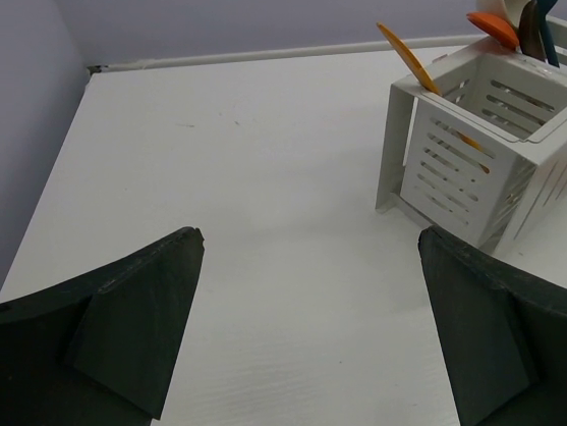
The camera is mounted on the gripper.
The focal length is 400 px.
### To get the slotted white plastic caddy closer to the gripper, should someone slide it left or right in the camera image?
left

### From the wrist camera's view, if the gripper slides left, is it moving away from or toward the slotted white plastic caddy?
away from

